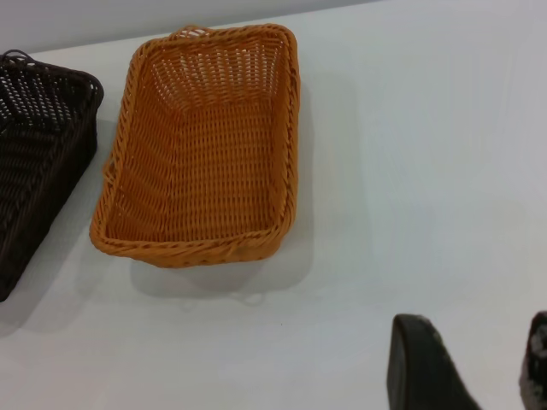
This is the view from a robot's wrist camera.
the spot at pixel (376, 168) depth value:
611 millimetres
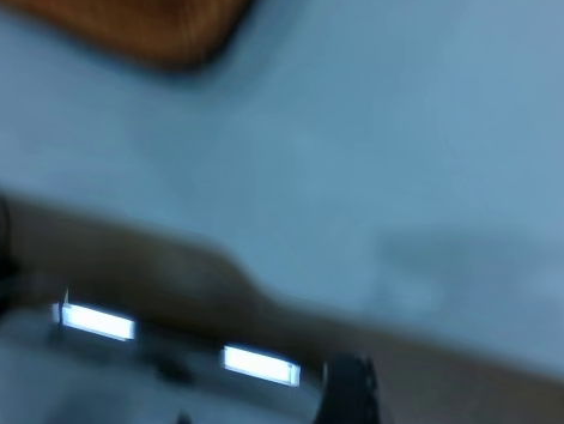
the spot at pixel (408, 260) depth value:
506 millimetres
